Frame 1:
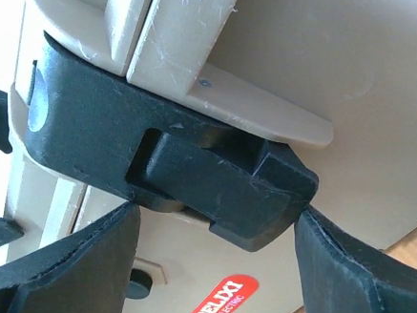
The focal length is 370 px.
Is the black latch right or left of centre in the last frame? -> left
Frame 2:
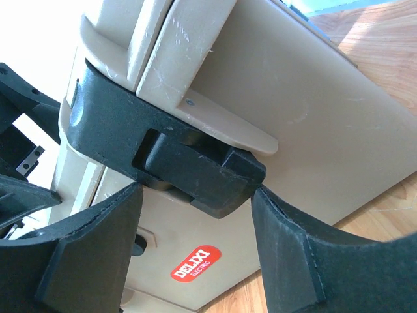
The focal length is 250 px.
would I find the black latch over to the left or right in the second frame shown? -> left
